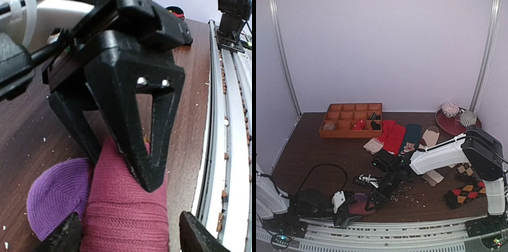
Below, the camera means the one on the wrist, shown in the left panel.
Report the distance the metal rail at (240, 132) lies ahead of the fingertips along the gripper's heading. Answer in cm.
10.1 cm.
The metal rail at (240, 132): lateral and vertical shift needed to align the TCP? Answer in cm.
12.8 cm to the right, 1.0 cm up.
